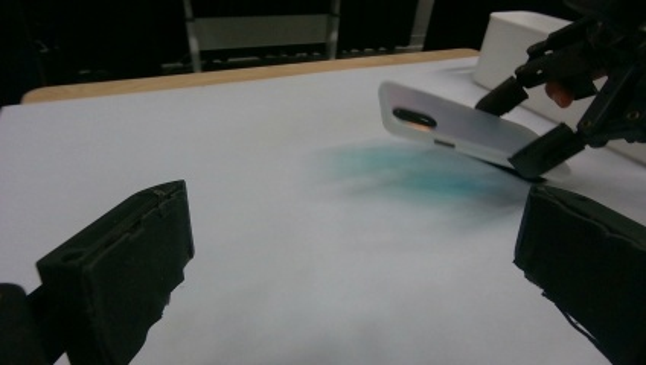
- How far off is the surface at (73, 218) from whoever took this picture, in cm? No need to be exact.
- 23 cm
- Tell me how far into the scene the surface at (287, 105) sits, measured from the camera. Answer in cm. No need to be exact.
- 39 cm
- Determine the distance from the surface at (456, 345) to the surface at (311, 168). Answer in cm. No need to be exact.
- 18 cm
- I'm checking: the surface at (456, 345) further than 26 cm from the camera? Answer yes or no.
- No
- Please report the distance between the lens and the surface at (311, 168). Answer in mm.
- 300 mm
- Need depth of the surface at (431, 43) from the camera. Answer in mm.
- 1553 mm
